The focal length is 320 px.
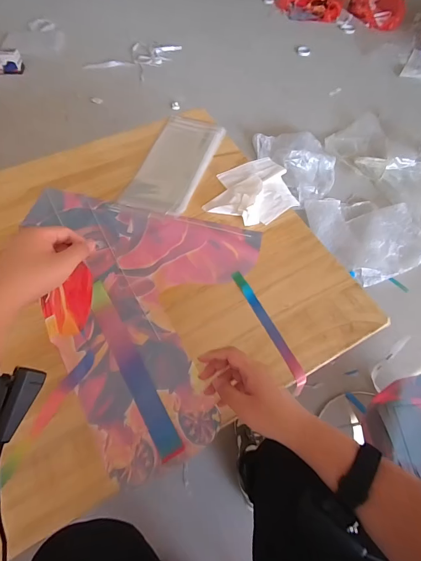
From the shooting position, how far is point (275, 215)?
74.9cm

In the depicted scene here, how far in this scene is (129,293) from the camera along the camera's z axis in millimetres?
641

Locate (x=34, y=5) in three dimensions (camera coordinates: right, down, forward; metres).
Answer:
(-1.144, -1.790, 2.108)

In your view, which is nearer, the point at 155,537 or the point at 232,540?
the point at 155,537

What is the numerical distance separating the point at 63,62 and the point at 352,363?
2.128m

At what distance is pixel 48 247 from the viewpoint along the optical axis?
14.59 inches

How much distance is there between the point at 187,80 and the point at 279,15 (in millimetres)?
885

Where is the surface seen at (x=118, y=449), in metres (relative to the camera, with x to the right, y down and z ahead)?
(-0.144, 0.265, 0.508)

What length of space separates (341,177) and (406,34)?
111.1 centimetres

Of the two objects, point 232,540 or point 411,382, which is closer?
point 411,382

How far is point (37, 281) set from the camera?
349 millimetres

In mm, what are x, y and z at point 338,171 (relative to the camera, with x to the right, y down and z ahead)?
(592, -505, 1500)

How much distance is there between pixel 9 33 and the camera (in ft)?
6.574

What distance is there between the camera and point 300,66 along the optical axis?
6.055 ft

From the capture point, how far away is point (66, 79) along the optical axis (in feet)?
5.798

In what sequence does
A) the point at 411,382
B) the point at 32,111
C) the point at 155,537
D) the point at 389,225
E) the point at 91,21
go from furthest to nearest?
the point at 91,21 → the point at 32,111 → the point at 389,225 → the point at 155,537 → the point at 411,382

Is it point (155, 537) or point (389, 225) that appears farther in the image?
point (389, 225)

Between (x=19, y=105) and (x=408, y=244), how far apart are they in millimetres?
1969

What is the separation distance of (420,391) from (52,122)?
6.146 feet

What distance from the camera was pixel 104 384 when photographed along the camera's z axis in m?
0.558

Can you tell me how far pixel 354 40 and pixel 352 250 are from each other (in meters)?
1.472

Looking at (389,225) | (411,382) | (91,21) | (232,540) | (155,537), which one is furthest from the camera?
(91,21)

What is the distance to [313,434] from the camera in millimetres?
378
